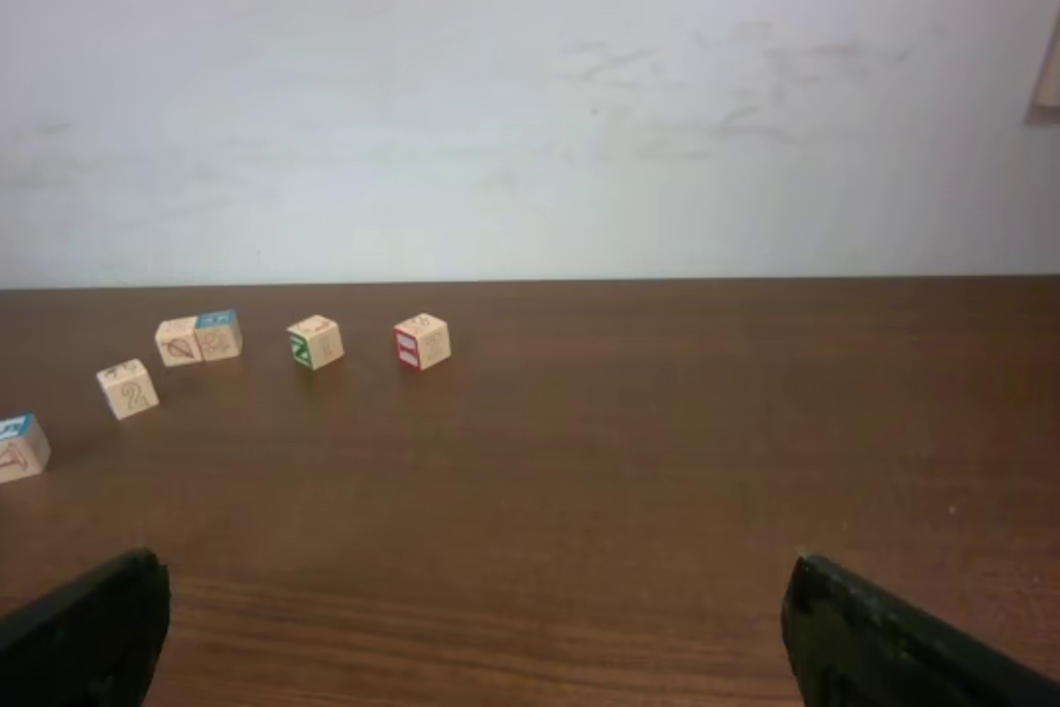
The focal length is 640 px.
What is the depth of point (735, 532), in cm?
32.5
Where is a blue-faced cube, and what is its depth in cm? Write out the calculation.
Position in the image: (12, 448)
Edges: (3, 421), (17, 476)
Span in pixels = √((17 - 3)² + (476 - 421)²) = 57 px
Physical span ≈ 3.7 cm
Distance from the camera = focal length · physical span / span in pixels = 640 · 3.7 / 57 = 41.5 cm
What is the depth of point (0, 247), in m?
0.721
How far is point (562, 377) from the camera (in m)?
0.472
